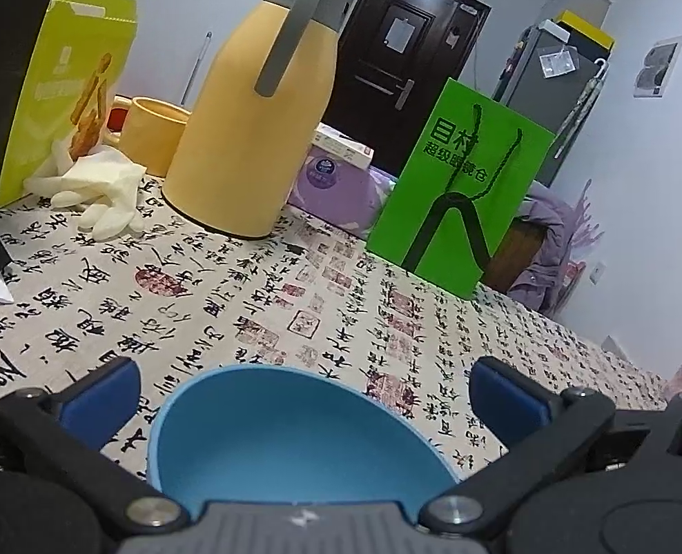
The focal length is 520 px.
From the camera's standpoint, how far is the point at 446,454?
15.42 inches

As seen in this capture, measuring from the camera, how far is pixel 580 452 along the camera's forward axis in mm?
79

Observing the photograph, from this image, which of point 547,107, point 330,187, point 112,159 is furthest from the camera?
point 547,107

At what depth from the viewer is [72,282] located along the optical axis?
35.3 cm

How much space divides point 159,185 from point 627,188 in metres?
2.226

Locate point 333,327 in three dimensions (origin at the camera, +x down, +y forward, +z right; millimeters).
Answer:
(49, 499, -7)

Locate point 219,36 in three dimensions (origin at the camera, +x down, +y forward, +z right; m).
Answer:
(-1.393, 2.715, -0.700)

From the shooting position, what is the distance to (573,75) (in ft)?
9.708

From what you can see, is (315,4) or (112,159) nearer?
(315,4)

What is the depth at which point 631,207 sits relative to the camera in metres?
2.045

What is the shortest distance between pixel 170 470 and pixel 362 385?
0.248 m

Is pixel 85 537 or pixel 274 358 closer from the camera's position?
pixel 85 537

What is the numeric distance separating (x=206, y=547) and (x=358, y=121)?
17.113 feet

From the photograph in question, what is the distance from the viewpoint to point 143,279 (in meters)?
0.410

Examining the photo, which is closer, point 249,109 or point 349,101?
point 249,109

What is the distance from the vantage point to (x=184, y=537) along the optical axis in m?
0.055

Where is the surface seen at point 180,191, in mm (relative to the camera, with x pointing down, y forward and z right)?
(-95, 557, -181)

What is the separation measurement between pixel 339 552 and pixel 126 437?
0.802 feet

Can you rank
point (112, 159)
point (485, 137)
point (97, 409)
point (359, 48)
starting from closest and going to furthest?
point (97, 409)
point (112, 159)
point (485, 137)
point (359, 48)

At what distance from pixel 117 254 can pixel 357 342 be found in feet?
0.777

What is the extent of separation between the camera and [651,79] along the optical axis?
2.150 meters

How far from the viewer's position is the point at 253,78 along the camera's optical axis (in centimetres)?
49.6

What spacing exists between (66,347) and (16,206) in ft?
0.628
